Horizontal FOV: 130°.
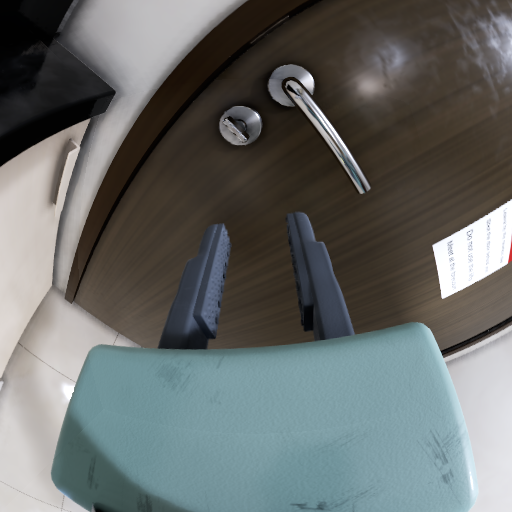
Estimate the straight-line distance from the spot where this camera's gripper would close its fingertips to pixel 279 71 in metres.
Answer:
0.186

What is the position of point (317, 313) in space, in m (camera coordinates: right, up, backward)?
(0.018, -0.017, -0.063)

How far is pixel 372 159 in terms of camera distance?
0.809 feet

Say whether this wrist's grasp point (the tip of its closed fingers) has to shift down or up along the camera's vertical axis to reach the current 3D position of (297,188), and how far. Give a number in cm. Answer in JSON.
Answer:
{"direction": "up", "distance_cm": 6.9}

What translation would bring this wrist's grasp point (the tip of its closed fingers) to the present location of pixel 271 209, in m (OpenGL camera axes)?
(0.022, 0.045, -0.192)

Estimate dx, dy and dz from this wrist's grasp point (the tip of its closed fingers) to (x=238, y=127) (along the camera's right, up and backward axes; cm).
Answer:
(-2.0, 11.8, -8.8)

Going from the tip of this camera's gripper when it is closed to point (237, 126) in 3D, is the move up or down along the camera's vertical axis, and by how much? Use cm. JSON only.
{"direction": "up", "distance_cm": 11.9}

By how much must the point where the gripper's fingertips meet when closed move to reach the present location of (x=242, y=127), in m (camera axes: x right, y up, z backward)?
(-0.016, 0.124, -0.096)

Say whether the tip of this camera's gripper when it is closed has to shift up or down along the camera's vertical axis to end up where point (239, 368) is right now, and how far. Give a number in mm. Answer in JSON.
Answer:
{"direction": "down", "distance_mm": 44}

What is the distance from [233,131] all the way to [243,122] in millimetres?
22

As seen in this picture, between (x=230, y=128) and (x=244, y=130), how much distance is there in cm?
2.1

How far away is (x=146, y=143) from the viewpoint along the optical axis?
257 mm

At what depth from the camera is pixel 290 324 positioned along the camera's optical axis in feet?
1.773

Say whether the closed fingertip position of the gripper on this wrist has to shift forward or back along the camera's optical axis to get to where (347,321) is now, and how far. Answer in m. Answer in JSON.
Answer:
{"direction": "back", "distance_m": 0.074}

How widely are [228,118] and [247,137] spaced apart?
0.030 metres

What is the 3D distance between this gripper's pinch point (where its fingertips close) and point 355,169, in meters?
0.133

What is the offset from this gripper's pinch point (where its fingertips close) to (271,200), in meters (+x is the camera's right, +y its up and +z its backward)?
(0.021, 0.056, -0.182)

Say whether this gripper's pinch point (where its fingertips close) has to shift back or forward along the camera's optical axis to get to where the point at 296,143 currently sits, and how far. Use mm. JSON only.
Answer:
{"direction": "forward", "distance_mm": 119}

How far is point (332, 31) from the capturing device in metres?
0.147

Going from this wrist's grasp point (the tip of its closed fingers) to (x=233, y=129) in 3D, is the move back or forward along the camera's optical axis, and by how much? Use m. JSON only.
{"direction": "forward", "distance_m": 0.083}
